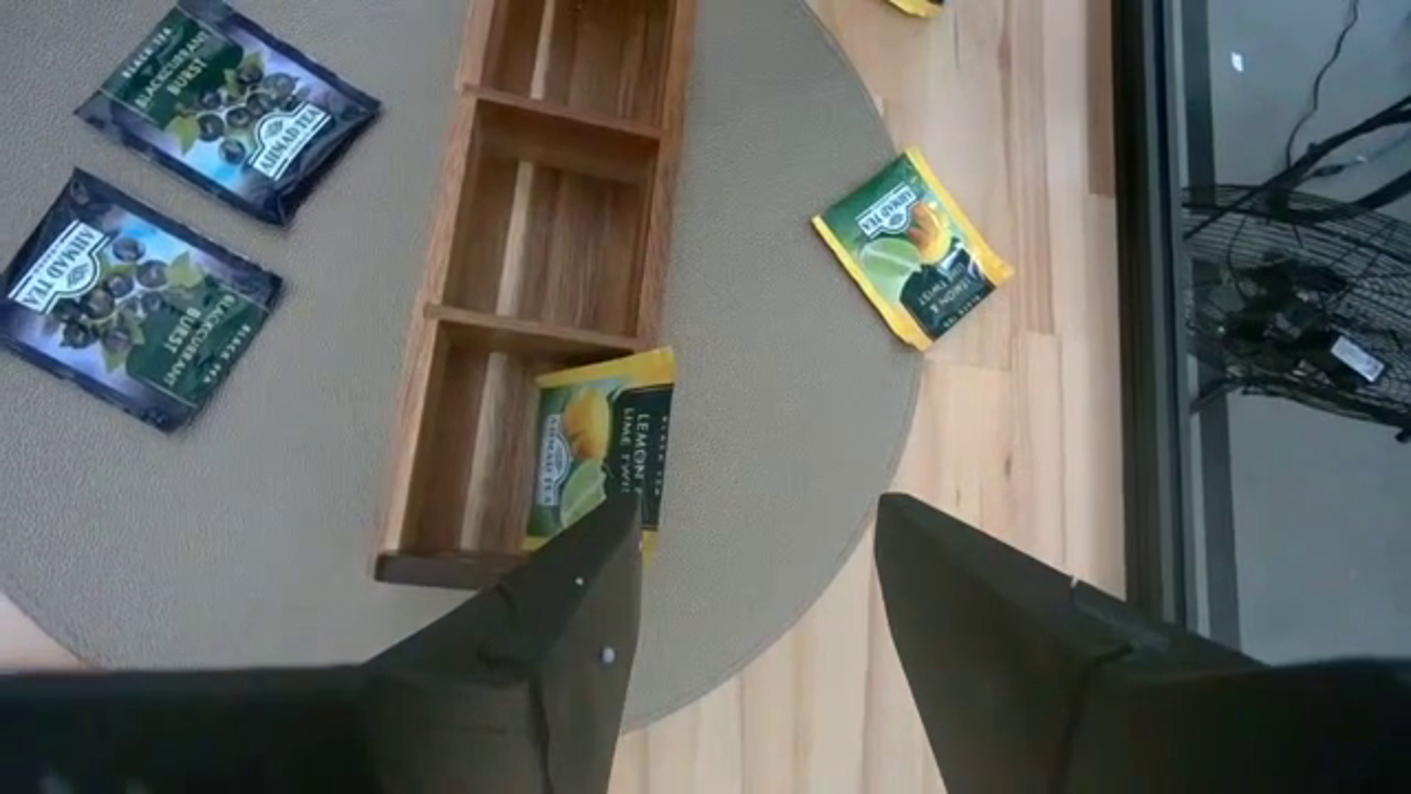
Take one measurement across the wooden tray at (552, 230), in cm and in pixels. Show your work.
True size ~ 7.6 cm
Edges: (426, 274), (660, 308)
Size in pixels = sqrt((660 - 426)**2 + (308 - 274)**2) = 236 px
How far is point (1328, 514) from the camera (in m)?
1.45
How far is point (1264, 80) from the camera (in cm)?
157.5
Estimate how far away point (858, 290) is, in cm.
31.8
